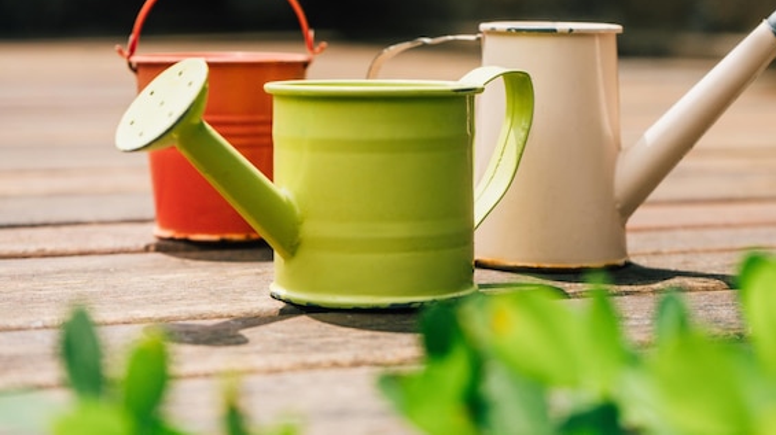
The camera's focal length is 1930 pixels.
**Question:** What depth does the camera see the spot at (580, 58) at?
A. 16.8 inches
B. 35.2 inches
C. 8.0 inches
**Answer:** B. 35.2 inches

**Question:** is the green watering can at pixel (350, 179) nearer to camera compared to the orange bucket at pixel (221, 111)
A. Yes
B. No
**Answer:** A. Yes

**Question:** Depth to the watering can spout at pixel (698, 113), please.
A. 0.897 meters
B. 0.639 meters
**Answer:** A. 0.897 meters

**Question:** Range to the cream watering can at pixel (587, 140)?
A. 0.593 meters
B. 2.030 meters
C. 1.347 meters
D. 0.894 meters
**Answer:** D. 0.894 meters

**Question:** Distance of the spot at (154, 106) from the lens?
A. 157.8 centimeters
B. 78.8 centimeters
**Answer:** B. 78.8 centimeters

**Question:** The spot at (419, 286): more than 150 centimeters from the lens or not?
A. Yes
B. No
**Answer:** B. No

